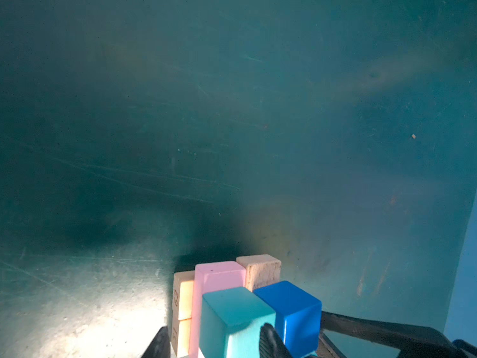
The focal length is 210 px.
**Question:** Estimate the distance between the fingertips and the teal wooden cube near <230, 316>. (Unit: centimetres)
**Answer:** 1.7

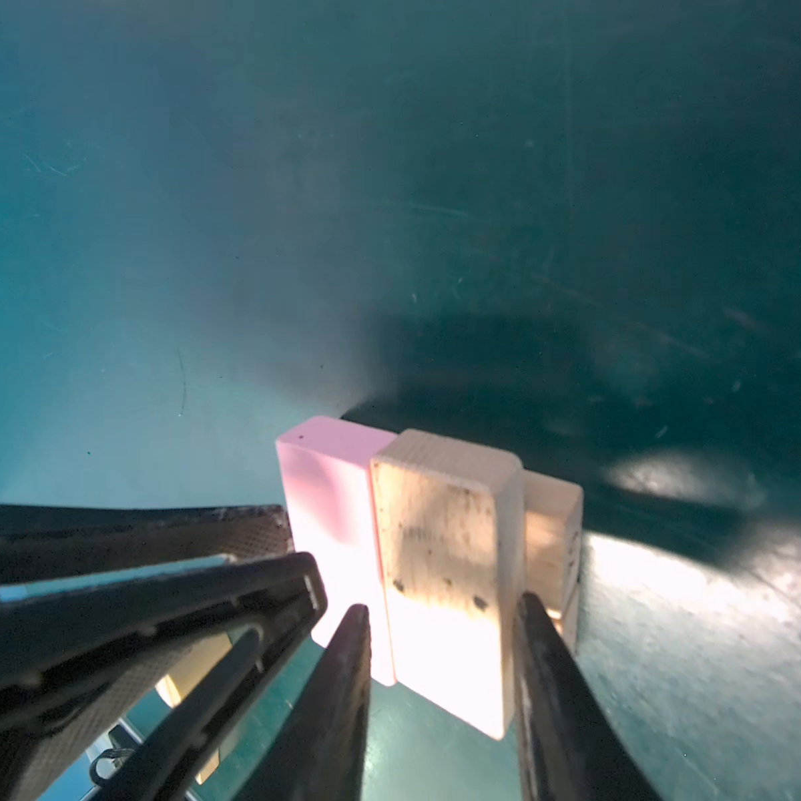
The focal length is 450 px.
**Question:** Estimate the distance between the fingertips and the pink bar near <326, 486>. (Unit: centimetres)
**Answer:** 3.5

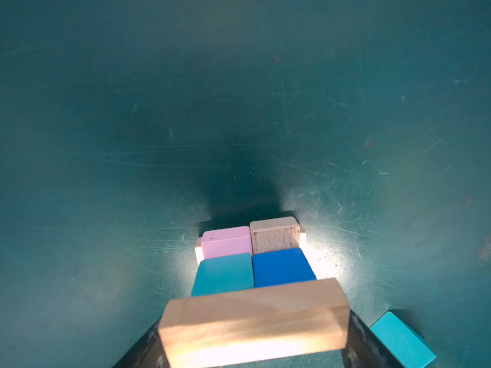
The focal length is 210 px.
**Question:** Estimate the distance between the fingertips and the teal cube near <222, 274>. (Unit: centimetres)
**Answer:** 2.7

